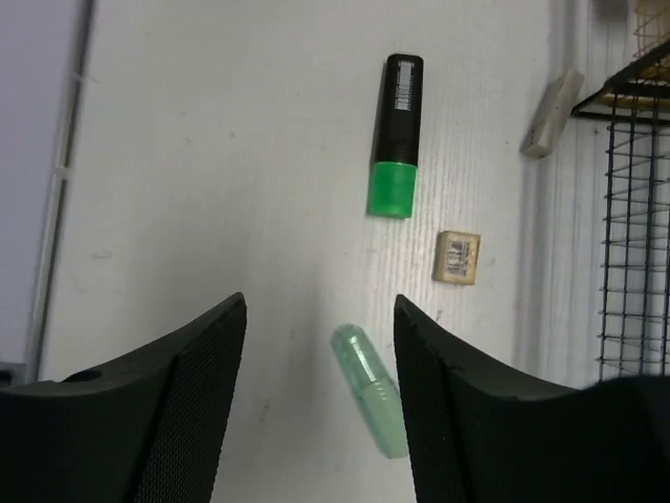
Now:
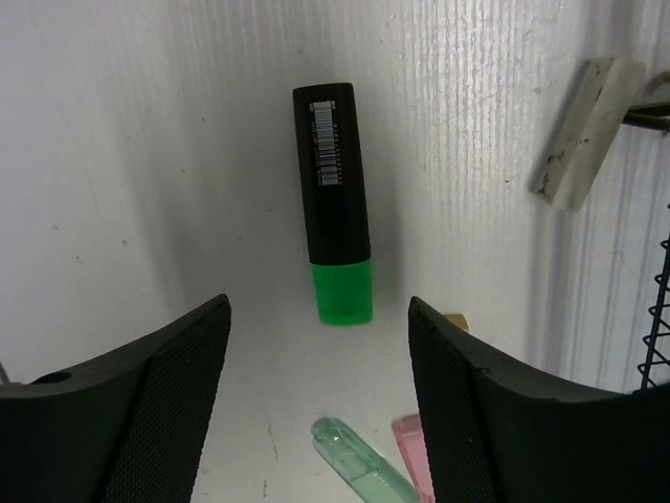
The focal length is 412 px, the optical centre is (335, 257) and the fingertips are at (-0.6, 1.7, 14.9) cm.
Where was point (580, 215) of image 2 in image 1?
[552, 172]
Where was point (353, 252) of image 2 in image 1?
[408, 156]
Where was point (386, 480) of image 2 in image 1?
[384, 393]
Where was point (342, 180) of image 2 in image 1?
[410, 108]
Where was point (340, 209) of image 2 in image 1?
[405, 126]
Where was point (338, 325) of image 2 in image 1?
[382, 217]
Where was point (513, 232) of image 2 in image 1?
[510, 177]
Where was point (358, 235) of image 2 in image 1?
[412, 147]
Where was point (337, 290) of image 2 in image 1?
[391, 183]
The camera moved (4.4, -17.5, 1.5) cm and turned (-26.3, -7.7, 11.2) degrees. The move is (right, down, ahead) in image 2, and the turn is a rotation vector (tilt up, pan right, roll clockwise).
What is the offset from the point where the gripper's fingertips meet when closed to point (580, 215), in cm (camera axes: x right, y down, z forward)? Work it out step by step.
In image 1: (552, 172)
Lens distortion: small
Corrected for the turn = (552, 172) rotated by (26.3, 7.7, -11.2) degrees = (656, -158)
Parallax in y = -158 - 215 = -373 px
Pixels from centre = -158 - 257 = -415 px
Depth = (focal length * move down - pixels from centre * move ahead) / parallax = (412 * (-17.5) - (-415) * 1.5) / (-373) = (-7210 - (-622.5)) / (-373) = -6587.5 / (-373) = 17.7 cm
Right of the camera: about 10.7 cm
Down from the camera: about -1.8 cm
From the fingertips = (right, down, depth) - fingertips = (10.7, -1.8, 17.7) - (-0.6, 1.7, 14.9) = (11.3, -3.5, 2.8) cm
Between the fingers? no
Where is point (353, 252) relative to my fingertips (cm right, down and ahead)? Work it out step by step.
In image 1: (408, 156)
Lens distortion: small
Corrected for the turn = (408, 156) rotated by (26.3, 7.7, -11.2) degrees = (446, -123)
Parallax in y = -123 - 252 = -375 px
Pixels from centre = -123 - 257 = -380 px
Depth = (focal length * move down - pixels from centre * move ahead) / parallax = (412 * (-17.5) - (-380) * 1.5) / (-375) = (-7210 - (-570)) / (-375) = -6640 / (-375) = 17.7 cm
Right of the camera = (x - centre x) * depth / focal length = (353 - 335) * 17.7 / 412 = 0.8 cm
Down from the camera = (y - centre y) * depth / focal length = (252 - 257) * 17.7 / 412 = -0.2 cm
From the fingertips = (right, down, depth) - fingertips = (0.8, -0.2, 17.7) - (-0.6, 1.7, 14.9) = (1.4, -1.9, 2.8) cm
Between the fingers? no
